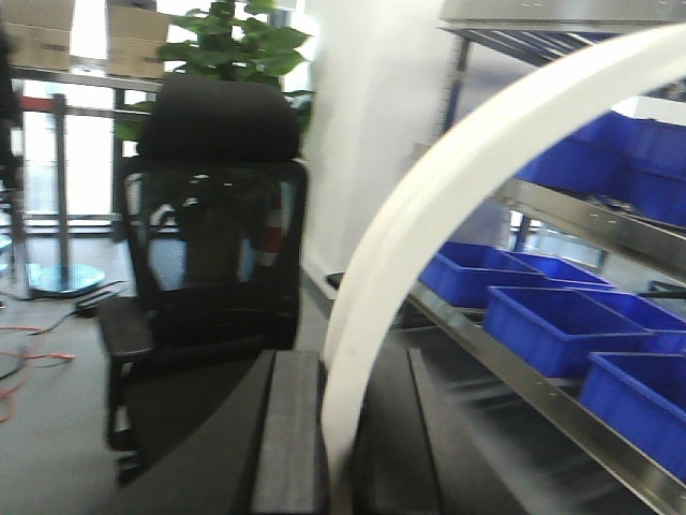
Prompt: How much farther into the scene does the spot at (623,175) lie than the spot at (400,369)? Answer in a sentence.
Response: The depth gap between the spot at (400,369) and the farther spot at (623,175) is 5.8 feet.

Prompt: Find the distance between the spot at (404,79) and the camera. Answer in a sentence.
Response: The spot at (404,79) is at a depth of 7.1 feet.

Prompt: Judging from the image, how far is the spot at (71,35) from the spot at (400,369)? Answer in a sentence.
Response: The estimated distance from the spot at (400,369) to the spot at (71,35) is 8.0 feet.

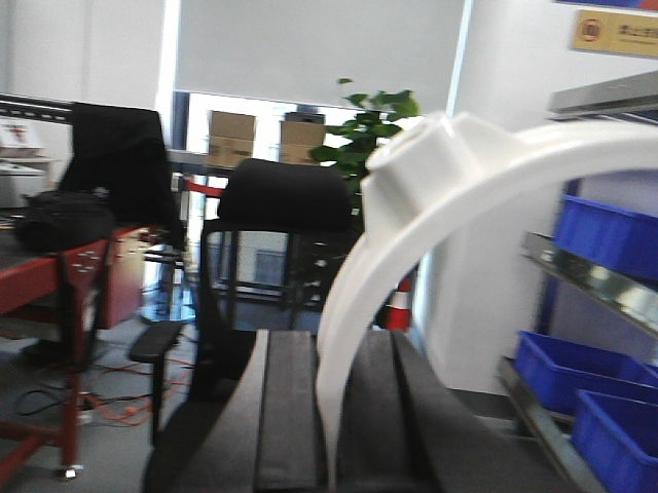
Prompt: How much farther into the scene does the spot at (529,333) lie than the spot at (638,400)? Answer in a sentence.
Response: The depth gap between the spot at (638,400) and the farther spot at (529,333) is 1.1 feet.

Prompt: Find the distance between the spot at (144,140) and the camera. Answer in a sentence.
Response: The spot at (144,140) is at a depth of 6.0 feet.

Prompt: Judging from the image, how far is the spot at (638,400) from the spot at (607,366)? Answer in a sentence.
Response: The estimated distance from the spot at (607,366) to the spot at (638,400) is 1.0 feet.

